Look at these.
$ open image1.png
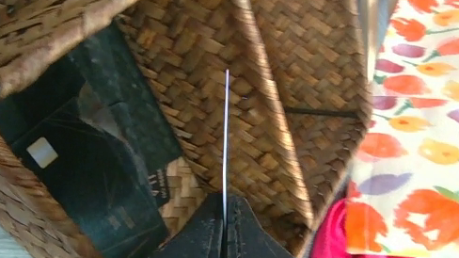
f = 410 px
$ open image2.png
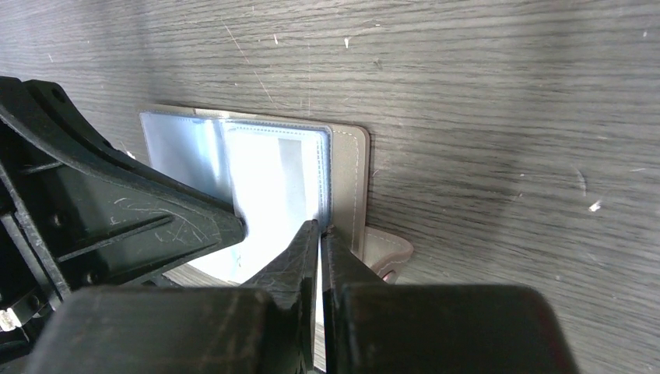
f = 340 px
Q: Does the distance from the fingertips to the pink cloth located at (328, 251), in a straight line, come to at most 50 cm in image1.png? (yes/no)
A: yes
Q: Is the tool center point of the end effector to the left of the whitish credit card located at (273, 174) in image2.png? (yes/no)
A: no
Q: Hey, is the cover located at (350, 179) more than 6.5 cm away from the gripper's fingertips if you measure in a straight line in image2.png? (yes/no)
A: no
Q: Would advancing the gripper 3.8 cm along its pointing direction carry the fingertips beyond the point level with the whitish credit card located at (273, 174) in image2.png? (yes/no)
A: yes
